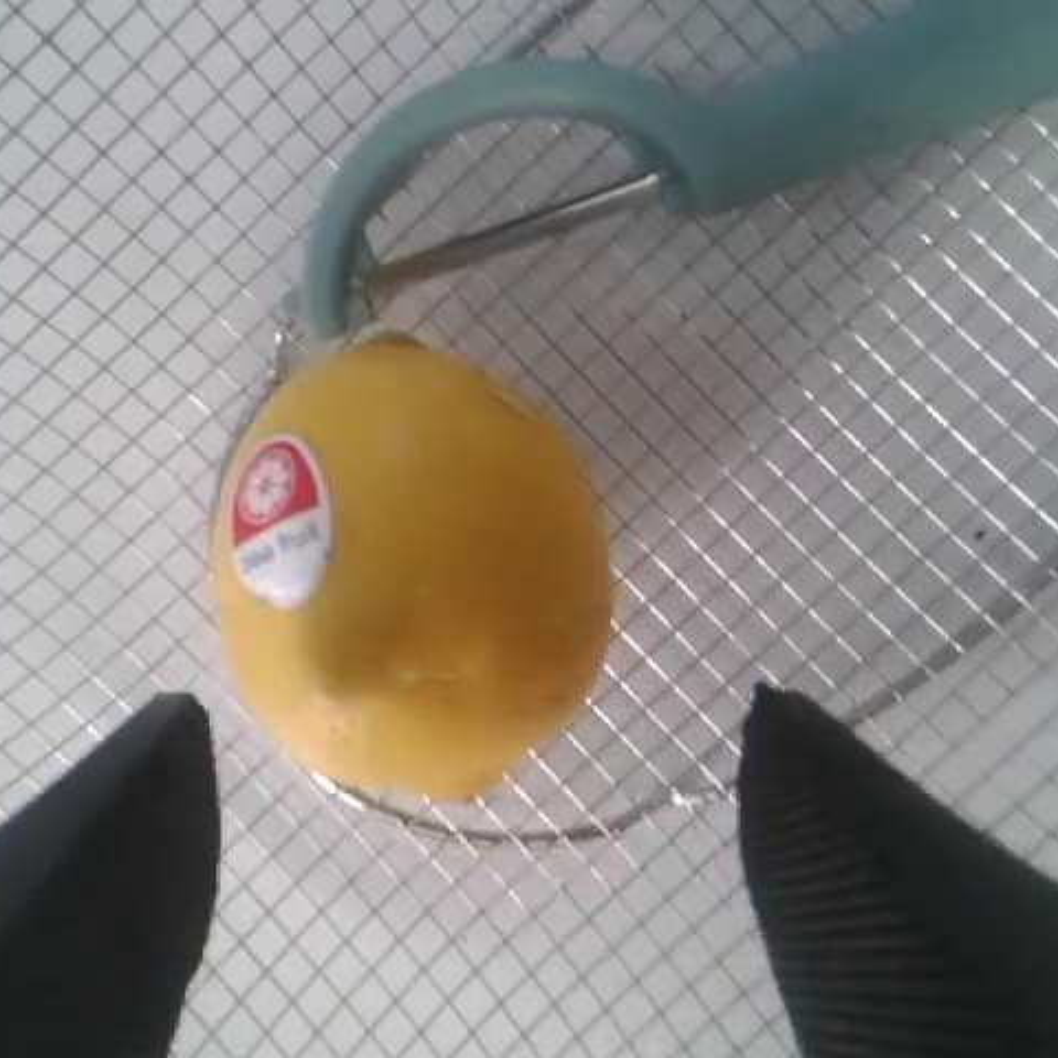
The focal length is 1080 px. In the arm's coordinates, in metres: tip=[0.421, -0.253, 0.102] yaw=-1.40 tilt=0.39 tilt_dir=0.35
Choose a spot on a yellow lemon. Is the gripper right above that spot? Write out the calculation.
Yellow lemon: at (413, 567)
Where the gripper would land: (487, 735)
Offset right in the picture ≈ -0.010 m
Offset up in the picture ≈ 0.021 m
Picture right, in the arm's axes = (cos(yaw), sin(yaw)) = (cos(-1.40), sin(-1.40)) = (0.170, -0.985)
Picture up, in the arm's axes = (-sin(yaw), cos(yaw)) = (0.985, 0.170)
Move = offset right * picture right + offset up * picture up = -0.010 * (0.170, -0.985) + 0.021 * (0.985, 0.170) = (0.019, 0.013) m
Goal = tip + move = (0.421, -0.253) + (0.019, 0.013) = (0.440, -0.240) m
Length of the move = sqrt(0.019^2 + 0.013^2) = 0.023 m
Lined up (within 0.02 m)? 0.023 >= 0.02, so no
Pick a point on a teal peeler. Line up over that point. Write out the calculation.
Teal peeler: at (799, 111)
Where the gripper would land: (487, 735)
Offset right in the picture ≈ 0.046 m
Offset up in the picture ≈ 0.090 m
Picture right, in the arm's axes = (cos(yaw), sin(yaw)) = (cos(-1.40), sin(-1.40)) = (0.170, -0.985)
Picture up, in the arm's axes = (-sin(yaw), cos(yaw)) = (0.985, 0.170)
Move = offset right * picture right + offset up * picture up = 0.046 * (0.170, -0.985) + 0.090 * (0.985, 0.170) = (0.096, -0.030) m
Goal = tip + move = (0.421, -0.253) + (0.096, -0.030) = (0.517, -0.283) m
Length of the move = sqrt(0.096^2 + (-0.030)^2) = 0.101 m
Lined up to begin with (within 0.02 m)? 0.101 >= 0.02, so no
